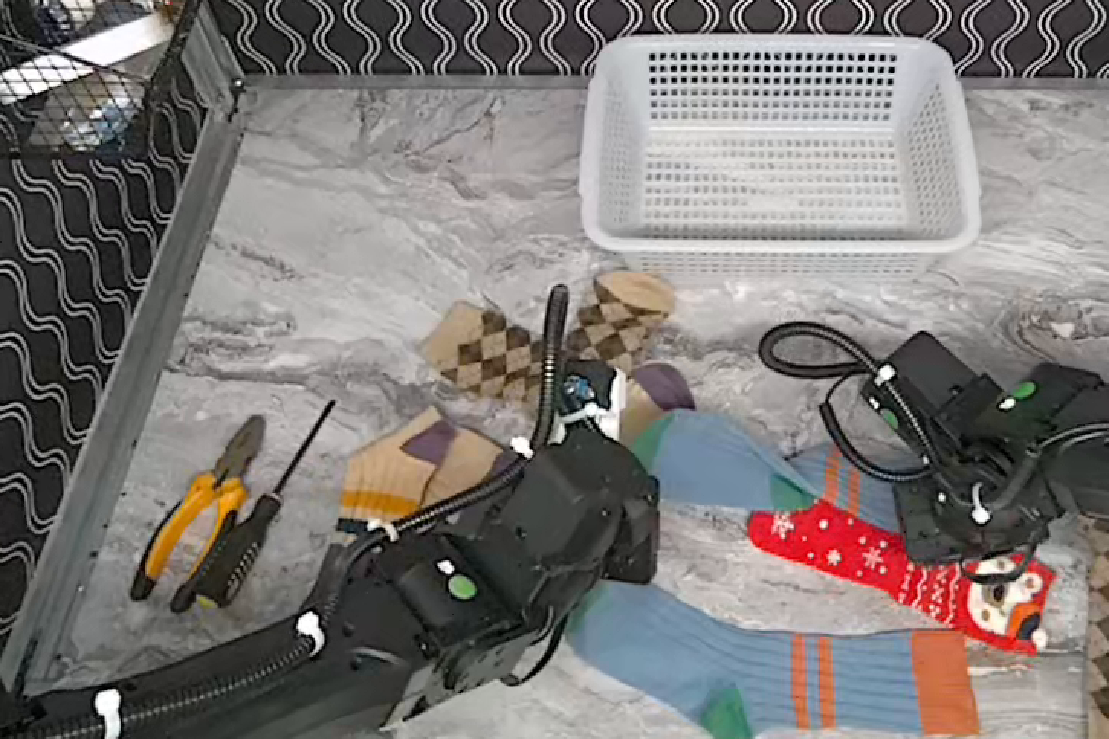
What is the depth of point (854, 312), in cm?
105.0
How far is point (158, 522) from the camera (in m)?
0.909
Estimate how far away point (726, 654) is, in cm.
85.5
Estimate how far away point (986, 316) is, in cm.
105.2
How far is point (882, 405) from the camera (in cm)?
75.1
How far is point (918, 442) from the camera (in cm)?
73.9
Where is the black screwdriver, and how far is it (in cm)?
(232, 561), 87.8 cm
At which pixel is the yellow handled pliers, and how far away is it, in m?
(185, 541), 0.910 m
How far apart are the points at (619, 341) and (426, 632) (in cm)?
44.8
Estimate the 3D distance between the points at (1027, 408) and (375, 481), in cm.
53.3
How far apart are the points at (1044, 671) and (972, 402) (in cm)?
27.3
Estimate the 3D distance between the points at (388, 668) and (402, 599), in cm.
4.0
